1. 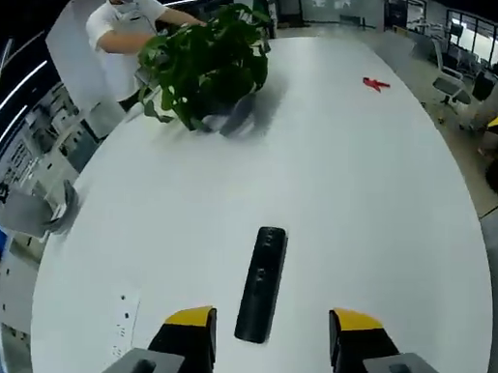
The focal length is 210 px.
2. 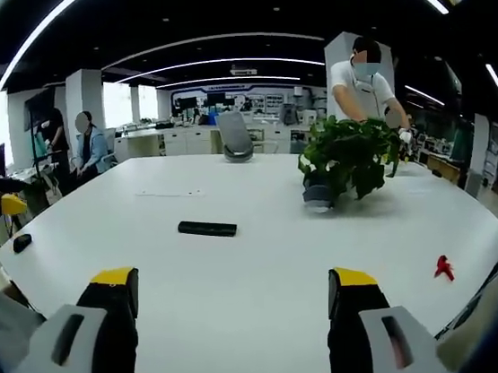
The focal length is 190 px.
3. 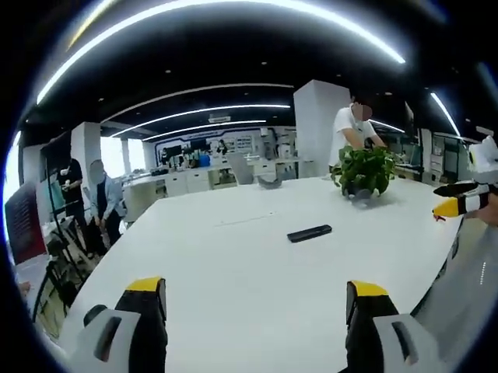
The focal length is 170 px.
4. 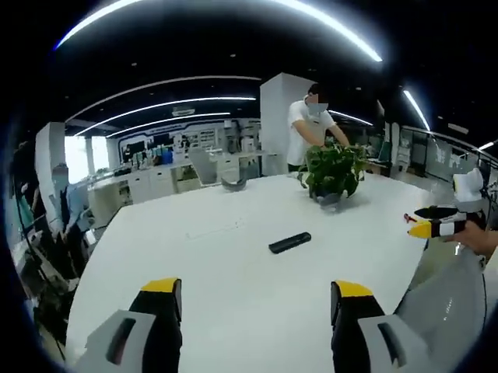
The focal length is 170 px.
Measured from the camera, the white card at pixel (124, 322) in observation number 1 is 236 mm away.
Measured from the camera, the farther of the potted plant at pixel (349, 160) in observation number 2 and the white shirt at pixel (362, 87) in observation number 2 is the white shirt.
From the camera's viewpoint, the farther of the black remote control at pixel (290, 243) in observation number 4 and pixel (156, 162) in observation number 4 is pixel (156, 162) in observation number 4.
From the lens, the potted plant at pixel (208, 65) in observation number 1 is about 387 mm away.
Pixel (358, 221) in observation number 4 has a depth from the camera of 596 mm.
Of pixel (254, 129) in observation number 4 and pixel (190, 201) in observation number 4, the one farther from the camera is pixel (254, 129) in observation number 4.
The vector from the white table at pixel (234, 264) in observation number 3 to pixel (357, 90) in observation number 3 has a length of 3923 mm.
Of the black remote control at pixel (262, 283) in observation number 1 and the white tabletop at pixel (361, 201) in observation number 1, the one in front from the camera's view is the black remote control.
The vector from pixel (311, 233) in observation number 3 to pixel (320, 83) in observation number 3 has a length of 3089 mm.
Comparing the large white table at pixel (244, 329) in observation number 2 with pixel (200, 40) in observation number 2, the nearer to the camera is the large white table at pixel (244, 329) in observation number 2.
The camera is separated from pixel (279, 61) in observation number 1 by 763 mm.
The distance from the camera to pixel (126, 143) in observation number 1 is 612 mm.
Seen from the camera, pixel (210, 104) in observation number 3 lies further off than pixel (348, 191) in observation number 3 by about 2934 mm.
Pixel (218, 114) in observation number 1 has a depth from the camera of 436 mm.
